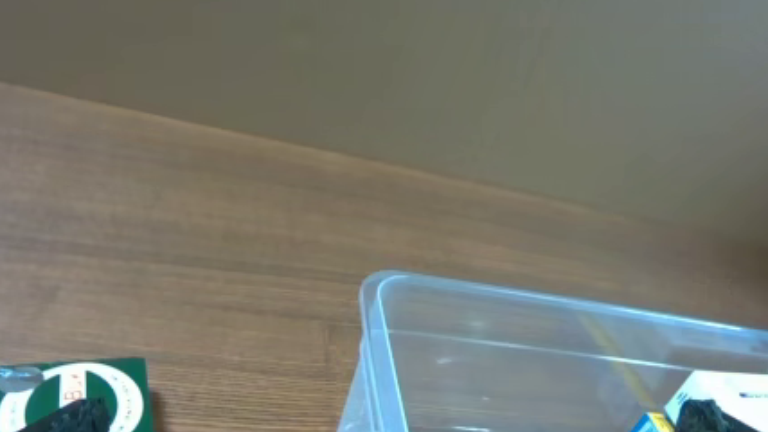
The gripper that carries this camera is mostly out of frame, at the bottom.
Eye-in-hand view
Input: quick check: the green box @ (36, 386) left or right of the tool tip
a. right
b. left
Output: b
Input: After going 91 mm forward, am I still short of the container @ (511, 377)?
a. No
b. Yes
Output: b
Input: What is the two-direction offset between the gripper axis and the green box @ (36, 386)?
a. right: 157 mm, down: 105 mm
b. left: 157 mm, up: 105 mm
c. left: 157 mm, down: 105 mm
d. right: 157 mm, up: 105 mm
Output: c
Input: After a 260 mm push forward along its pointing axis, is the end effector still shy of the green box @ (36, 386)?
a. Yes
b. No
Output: b
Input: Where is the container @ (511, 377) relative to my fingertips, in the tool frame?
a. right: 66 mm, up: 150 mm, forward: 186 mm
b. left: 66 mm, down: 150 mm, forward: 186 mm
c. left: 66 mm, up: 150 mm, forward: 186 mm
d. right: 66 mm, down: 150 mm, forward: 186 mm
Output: d
